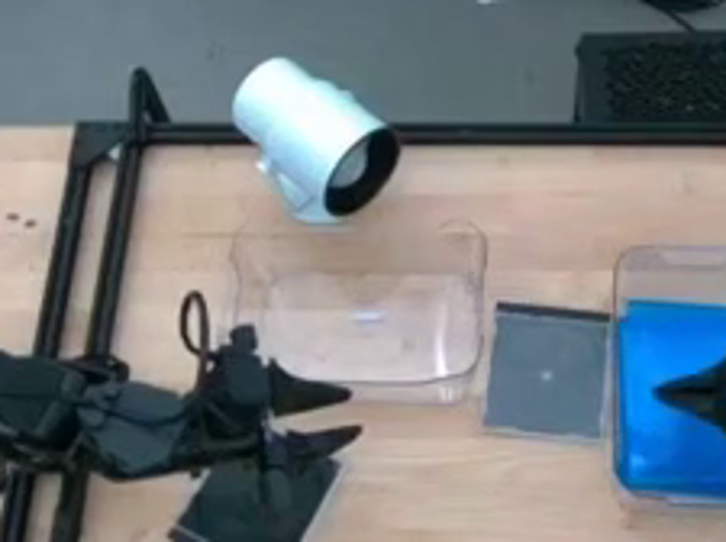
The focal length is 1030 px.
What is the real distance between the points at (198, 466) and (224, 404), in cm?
7.2
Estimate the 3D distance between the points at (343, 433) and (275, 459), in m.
0.065
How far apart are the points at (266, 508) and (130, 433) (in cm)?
12.1
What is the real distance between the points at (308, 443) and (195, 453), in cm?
8.9
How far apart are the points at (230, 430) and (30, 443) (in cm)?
15.0
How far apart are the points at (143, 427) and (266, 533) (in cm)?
14.2
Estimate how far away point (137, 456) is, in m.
0.732
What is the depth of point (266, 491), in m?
0.798
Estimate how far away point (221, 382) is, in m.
0.804
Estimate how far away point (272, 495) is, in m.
0.795
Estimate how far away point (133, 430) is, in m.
0.737
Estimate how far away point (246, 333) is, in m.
0.880
